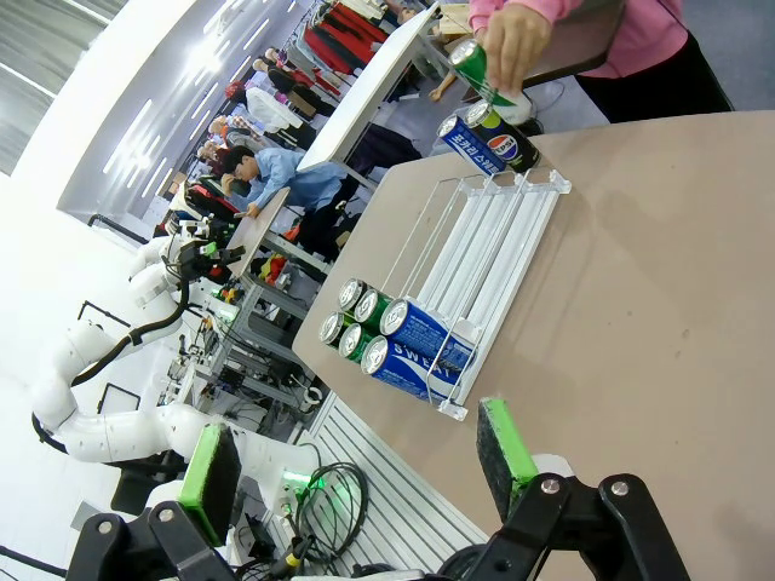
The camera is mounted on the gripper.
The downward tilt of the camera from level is 27°.
